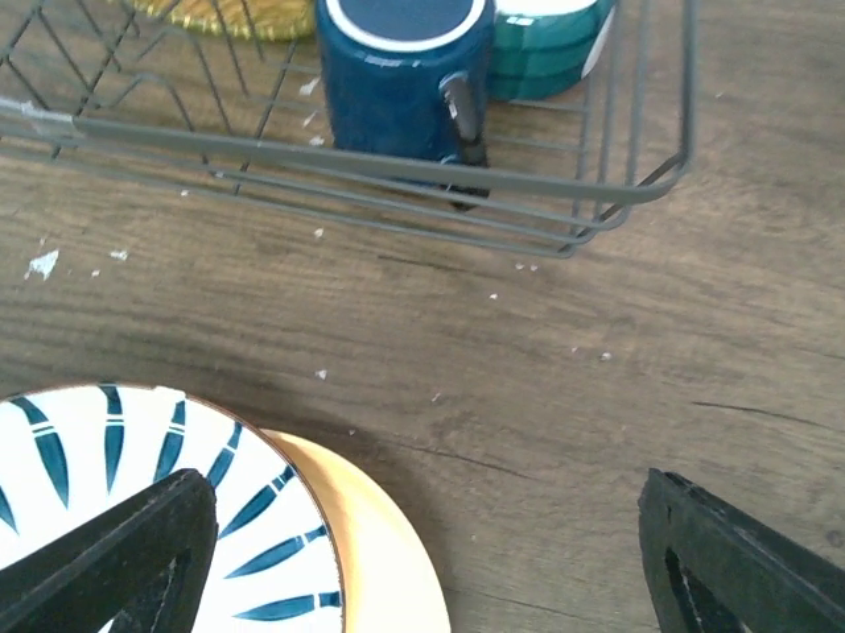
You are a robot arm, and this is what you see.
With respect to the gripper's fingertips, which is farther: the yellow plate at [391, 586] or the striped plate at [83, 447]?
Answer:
The striped plate
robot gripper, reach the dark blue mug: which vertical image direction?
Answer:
Up
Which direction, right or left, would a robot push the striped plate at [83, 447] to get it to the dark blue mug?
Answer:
Right
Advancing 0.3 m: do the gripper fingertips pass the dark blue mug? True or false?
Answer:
True
